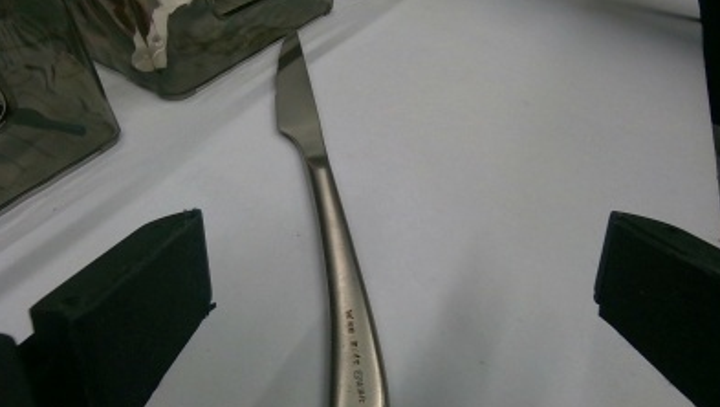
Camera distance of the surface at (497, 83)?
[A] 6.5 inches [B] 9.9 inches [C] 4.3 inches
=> [B] 9.9 inches
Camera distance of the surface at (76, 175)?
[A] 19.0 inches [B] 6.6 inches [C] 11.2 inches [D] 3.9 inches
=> [B] 6.6 inches
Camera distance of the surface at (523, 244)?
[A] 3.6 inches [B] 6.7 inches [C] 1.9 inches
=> [B] 6.7 inches
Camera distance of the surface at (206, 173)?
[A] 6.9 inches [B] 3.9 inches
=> [A] 6.9 inches
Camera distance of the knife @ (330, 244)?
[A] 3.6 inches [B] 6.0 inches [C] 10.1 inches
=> [B] 6.0 inches
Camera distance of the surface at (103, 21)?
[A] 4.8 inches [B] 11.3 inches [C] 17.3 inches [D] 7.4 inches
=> [D] 7.4 inches
